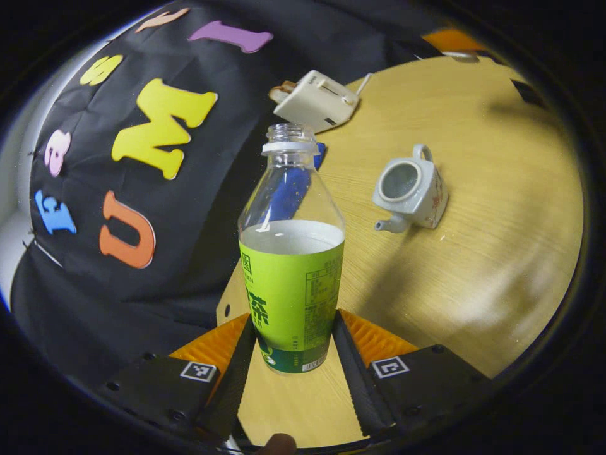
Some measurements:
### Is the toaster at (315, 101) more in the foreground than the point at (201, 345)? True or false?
false

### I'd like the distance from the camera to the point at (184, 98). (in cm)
approximately 41.2 cm

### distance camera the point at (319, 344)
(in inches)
approximately 4.4 in

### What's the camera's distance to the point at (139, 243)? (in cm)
approximately 56.0 cm

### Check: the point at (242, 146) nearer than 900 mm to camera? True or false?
true

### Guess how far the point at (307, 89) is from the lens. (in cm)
approximately 33.5 cm

